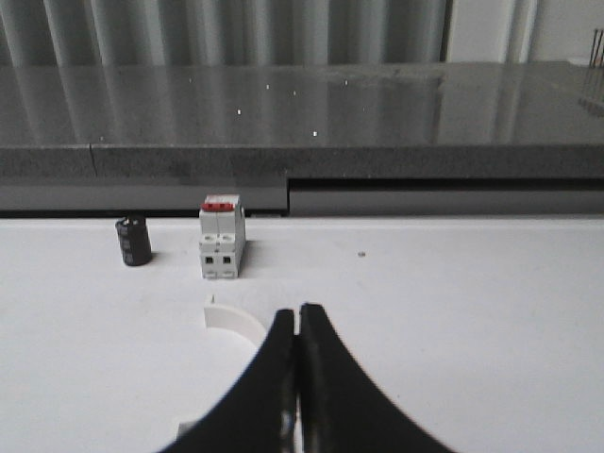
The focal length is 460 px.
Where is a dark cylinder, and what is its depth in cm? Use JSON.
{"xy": [133, 235], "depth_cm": 47.9}
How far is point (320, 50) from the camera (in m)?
1.001
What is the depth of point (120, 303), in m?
0.440
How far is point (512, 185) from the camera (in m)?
0.579
